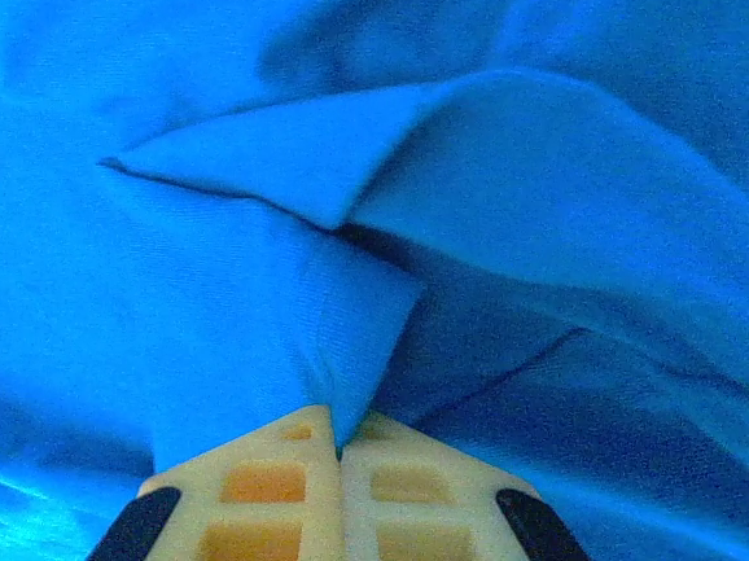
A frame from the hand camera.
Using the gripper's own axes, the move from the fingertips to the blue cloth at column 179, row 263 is 3.5cm to the left, 2.0cm up and 2.9cm forward.
